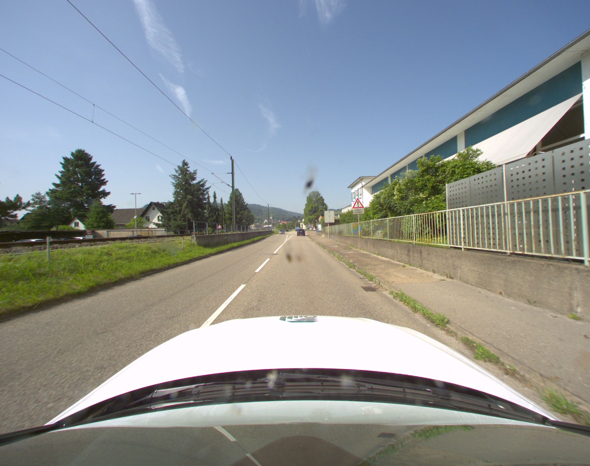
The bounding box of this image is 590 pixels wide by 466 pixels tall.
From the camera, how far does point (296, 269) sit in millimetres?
9023

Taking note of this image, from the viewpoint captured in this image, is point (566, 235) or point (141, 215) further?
point (141, 215)

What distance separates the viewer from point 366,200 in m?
31.9

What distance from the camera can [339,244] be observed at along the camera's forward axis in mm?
20610

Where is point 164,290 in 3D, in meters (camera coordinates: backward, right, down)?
(-6.11, -3.45, 1.50)

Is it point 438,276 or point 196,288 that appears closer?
point 196,288

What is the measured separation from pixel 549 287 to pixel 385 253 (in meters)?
7.24

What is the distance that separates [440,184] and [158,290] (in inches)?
455

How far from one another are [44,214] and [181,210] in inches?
1223

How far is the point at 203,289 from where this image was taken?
20.0 ft

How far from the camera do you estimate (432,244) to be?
7.56m

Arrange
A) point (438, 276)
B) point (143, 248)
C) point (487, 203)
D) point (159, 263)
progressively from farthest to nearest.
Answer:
point (143, 248) → point (159, 263) → point (438, 276) → point (487, 203)

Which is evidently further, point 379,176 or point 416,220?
point 379,176

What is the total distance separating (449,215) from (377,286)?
10.0 ft

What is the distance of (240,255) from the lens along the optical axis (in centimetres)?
1456

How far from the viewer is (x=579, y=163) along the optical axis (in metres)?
3.53

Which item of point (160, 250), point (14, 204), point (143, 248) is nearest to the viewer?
point (143, 248)

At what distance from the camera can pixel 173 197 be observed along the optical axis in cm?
5034

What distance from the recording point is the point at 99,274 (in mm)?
6732

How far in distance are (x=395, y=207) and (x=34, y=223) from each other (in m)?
75.2

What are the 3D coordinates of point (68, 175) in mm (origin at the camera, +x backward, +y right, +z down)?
(-60866, -60267, -15250)

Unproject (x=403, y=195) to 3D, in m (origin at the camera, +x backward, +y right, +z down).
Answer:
(-9.80, 4.67, -1.59)

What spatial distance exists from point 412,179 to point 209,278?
9575 mm
